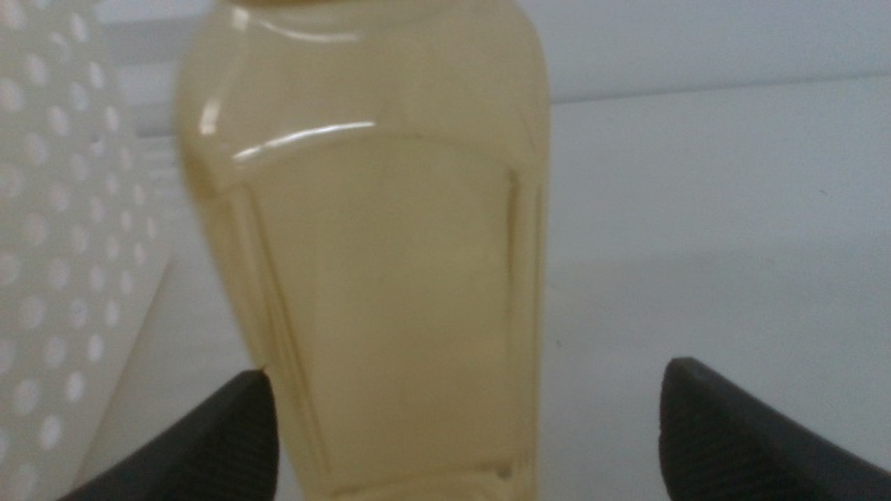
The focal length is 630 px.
what depth is the yellow bottle @ x=376, y=251 at
[A] 10.9 inches [B] 6.2 inches
=> A
Would the tool's pointing direction hit within 1 inch of the yellow bottle @ x=376, y=251?
[A] No [B] Yes
=> A
